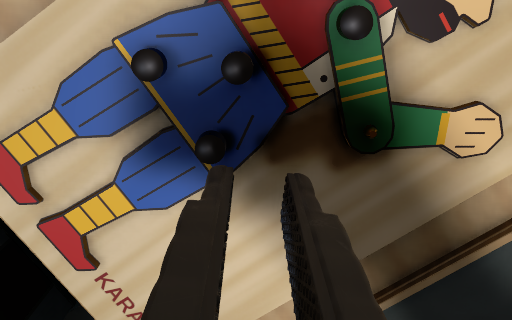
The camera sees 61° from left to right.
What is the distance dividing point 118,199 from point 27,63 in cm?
8.8

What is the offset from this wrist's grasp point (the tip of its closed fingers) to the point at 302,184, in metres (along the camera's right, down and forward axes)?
(0.020, -0.005, -0.019)

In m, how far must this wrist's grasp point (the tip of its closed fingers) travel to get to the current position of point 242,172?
0.046

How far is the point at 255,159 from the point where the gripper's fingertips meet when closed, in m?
0.045

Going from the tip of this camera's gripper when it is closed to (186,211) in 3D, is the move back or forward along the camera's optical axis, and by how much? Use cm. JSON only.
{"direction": "back", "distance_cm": 5.9}

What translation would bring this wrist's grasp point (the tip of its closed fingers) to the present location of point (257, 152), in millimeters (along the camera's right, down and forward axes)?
(0, -20, 40)

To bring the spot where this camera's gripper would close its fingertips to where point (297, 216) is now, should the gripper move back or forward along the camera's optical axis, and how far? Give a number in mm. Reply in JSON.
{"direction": "back", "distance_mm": 50}

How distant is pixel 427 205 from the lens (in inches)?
10.18

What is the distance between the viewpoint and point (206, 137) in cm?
22.3

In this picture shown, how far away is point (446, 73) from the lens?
23.5 centimetres

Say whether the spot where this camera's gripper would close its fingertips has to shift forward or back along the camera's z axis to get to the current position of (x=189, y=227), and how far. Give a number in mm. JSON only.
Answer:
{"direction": "back", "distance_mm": 70}

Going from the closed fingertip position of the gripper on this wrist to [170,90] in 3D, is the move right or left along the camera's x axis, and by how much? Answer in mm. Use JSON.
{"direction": "left", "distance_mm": 46}

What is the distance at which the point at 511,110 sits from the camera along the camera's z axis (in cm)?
24.2

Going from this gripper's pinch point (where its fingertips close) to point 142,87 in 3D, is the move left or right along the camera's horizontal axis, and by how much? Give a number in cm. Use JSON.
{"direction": "left", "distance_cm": 6.2}

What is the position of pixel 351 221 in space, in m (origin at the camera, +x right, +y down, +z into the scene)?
(0.058, 0.037, 0.261)

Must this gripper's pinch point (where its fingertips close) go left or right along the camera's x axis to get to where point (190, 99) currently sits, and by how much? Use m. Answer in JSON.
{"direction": "left", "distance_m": 0.035}

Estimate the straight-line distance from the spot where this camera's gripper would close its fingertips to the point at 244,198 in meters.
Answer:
0.050

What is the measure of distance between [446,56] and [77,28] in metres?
0.197

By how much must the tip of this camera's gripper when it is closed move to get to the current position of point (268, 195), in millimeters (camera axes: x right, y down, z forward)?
(7, 5, 48)
